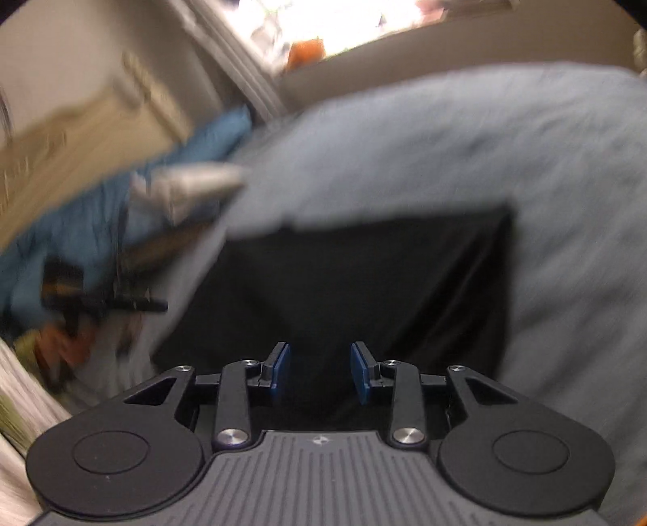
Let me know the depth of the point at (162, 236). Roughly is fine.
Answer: approx. 601 millimetres
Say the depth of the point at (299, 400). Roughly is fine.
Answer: approx. 210 millimetres
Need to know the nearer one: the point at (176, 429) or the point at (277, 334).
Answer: the point at (176, 429)
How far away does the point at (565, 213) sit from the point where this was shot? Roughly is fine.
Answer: approx. 206 millimetres
